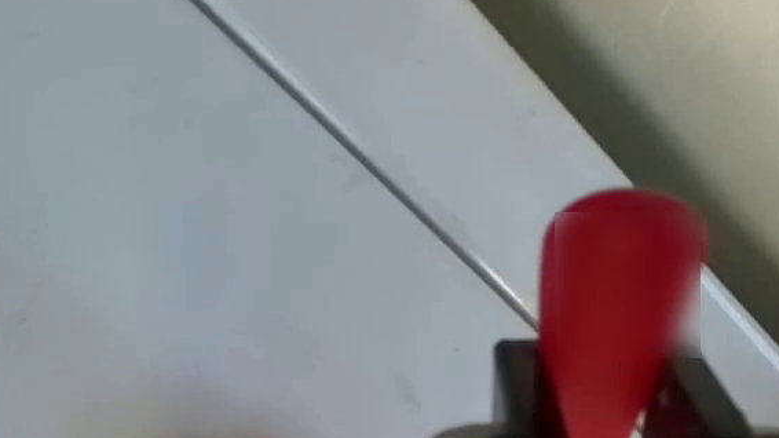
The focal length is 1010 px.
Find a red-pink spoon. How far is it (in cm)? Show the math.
Pixel: (624, 249)
Opposite edges: (540, 326), (665, 365)
Apparent size = sqrt((665 - 540)**2 + (365 - 326)**2) = 131 px
True size ~ 2.1 cm
Distance from the camera = focal length * true size / apparent size = 1010 * 2.1 / 131 = 16.2 cm
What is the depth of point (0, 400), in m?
0.271
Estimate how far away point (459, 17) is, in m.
0.388
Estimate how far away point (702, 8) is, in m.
0.426
